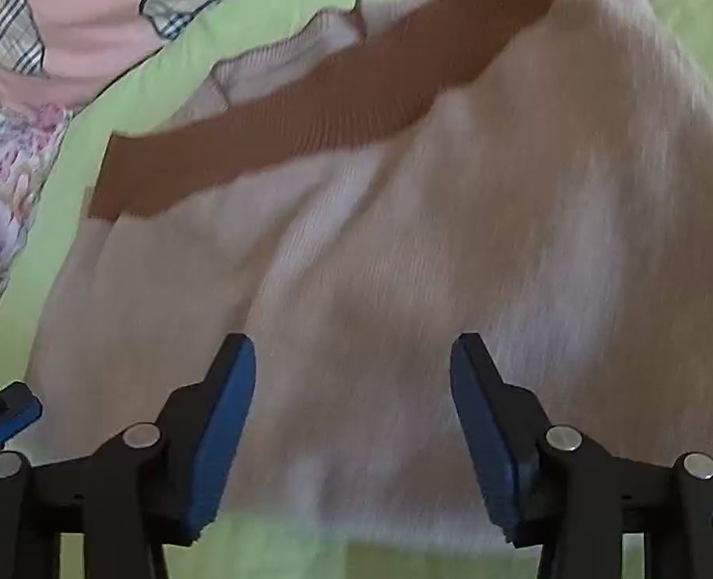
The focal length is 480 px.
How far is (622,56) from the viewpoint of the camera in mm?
143

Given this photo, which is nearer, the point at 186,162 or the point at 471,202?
the point at 471,202

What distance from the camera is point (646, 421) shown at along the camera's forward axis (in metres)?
0.110

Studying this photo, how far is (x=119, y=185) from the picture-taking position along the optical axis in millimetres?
366

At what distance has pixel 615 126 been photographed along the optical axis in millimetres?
139

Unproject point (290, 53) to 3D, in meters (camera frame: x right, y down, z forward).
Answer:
(-0.049, -0.171, 0.320)

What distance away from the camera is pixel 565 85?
0.539ft

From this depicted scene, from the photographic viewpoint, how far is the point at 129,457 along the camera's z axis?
0.075m

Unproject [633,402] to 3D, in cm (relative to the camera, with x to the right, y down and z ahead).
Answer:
(7.6, 3.4, 11.6)

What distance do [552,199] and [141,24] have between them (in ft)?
1.757

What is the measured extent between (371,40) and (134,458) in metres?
0.273

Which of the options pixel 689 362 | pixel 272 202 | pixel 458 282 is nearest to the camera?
pixel 689 362

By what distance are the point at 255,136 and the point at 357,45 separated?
8.8cm

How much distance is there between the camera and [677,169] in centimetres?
11.8

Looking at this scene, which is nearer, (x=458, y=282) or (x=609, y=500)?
(x=609, y=500)

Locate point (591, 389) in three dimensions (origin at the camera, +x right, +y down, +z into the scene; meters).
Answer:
(0.067, 0.031, 0.126)

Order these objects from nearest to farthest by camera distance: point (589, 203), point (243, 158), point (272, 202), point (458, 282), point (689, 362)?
point (689, 362) < point (589, 203) < point (458, 282) < point (272, 202) < point (243, 158)

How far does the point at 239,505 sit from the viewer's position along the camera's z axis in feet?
0.620

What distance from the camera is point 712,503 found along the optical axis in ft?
0.205

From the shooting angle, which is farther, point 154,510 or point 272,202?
point 272,202

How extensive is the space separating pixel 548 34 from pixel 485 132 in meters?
0.057

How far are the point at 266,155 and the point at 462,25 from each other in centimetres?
13.7

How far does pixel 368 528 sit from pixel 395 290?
3.47 inches
